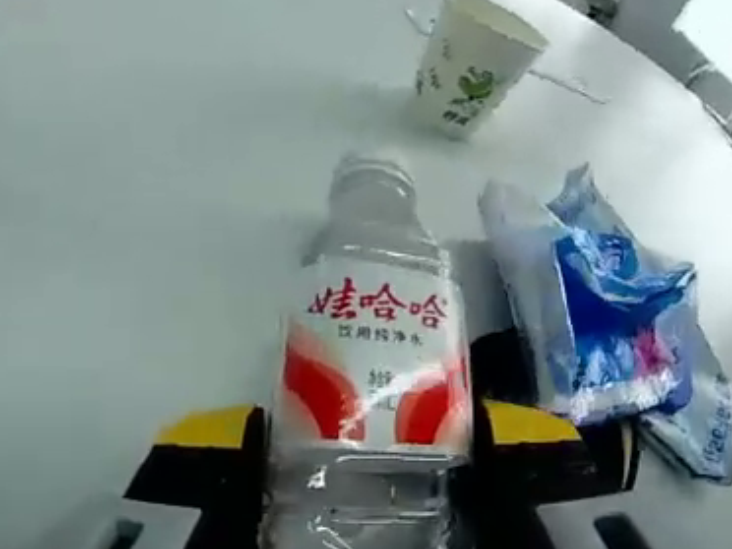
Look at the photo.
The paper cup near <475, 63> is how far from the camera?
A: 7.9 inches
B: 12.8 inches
A
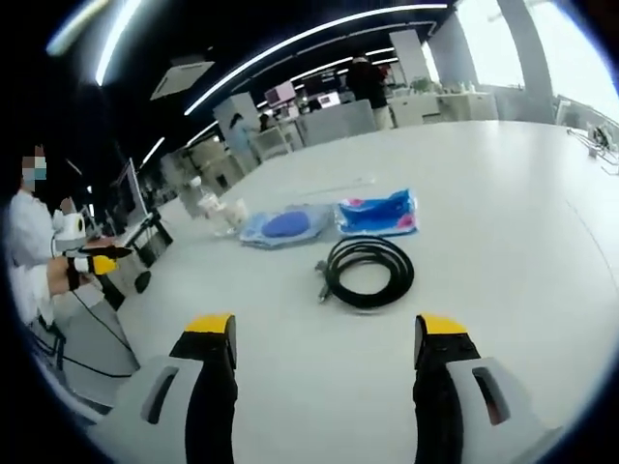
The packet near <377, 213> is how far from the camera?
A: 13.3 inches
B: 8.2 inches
A
